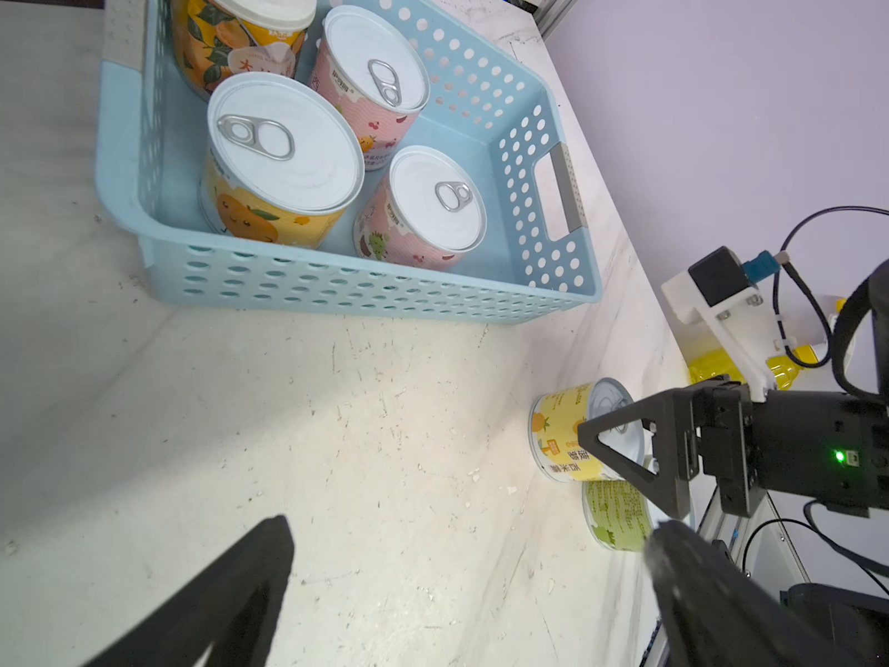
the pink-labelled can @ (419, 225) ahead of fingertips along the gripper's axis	17.1cm
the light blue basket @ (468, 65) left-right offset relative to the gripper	left: 0.6cm
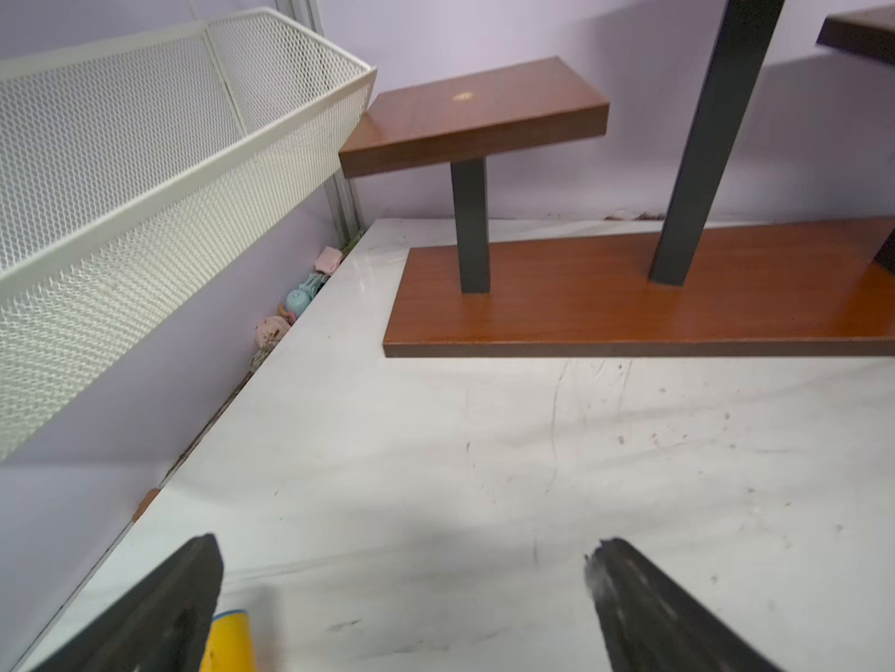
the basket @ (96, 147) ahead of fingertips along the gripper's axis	19.6cm
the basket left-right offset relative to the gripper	left: 19.0cm
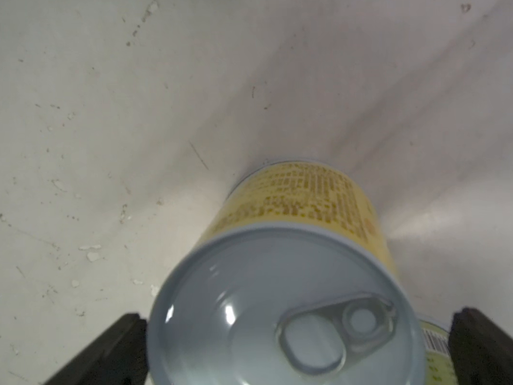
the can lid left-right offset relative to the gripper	left: 0.3cm
